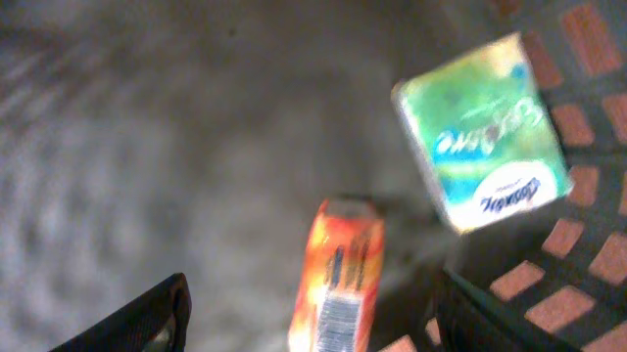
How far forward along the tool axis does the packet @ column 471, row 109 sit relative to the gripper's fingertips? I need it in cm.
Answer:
5.9
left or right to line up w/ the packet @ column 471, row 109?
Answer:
right
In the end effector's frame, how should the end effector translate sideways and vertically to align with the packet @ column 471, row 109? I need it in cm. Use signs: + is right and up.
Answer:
[6.5, 4.0]
